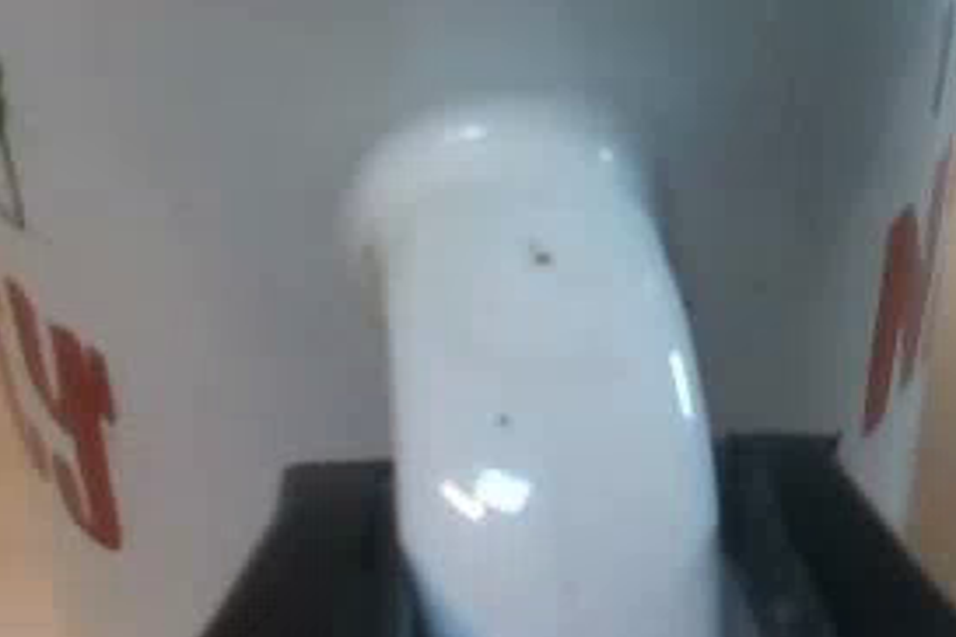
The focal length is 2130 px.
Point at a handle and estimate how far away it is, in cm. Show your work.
Location: (551, 435)
Opposite edges: (404, 541), (712, 493)
Apparent size = sqrt((712 - 404)^2 + (541 - 493)^2) = 312 px
Real size: about 1.5 cm
Depth = focal length * real size / apparent size = 2130 * 1.5 / 312 = 10.2 cm
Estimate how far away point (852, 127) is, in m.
0.15
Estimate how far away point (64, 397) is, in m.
0.16
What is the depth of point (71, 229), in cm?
14.5
